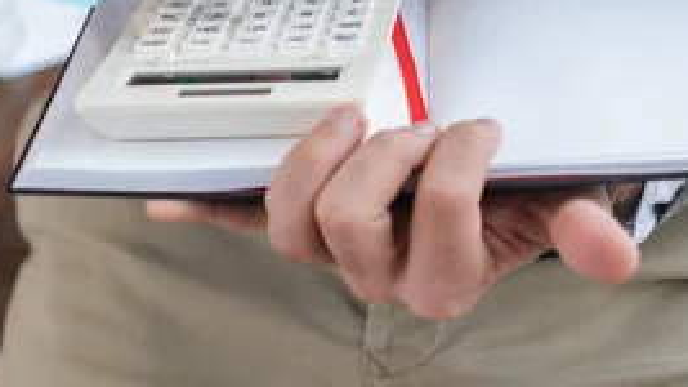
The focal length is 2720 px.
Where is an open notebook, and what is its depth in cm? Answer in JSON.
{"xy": [529, 65], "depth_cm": 111.2}
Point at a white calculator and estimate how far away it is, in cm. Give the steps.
Pixel: (246, 55)
Edges: (76, 101), (398, 11)
Apparent span = sqrt((398 - 76)^2 + (101 - 11)^2) = 334 px
Real span: about 13.7 cm
Depth = focal length * real span / apparent span = 2720 * 13.7 / 334 = 111.6 cm
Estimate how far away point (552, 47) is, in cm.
112.2
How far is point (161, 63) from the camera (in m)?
1.112
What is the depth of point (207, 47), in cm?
112.0
